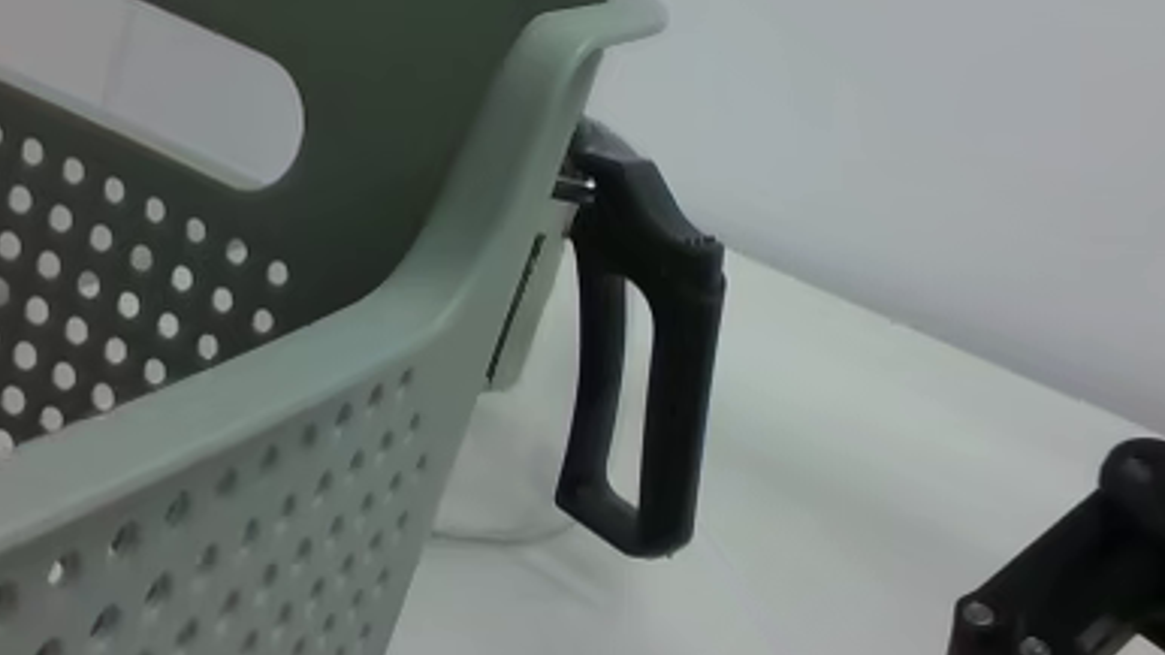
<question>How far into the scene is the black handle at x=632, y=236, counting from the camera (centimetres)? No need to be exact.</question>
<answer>Depth: 49 cm.</answer>
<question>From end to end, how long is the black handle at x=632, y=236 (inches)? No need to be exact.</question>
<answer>4 in end to end.</answer>
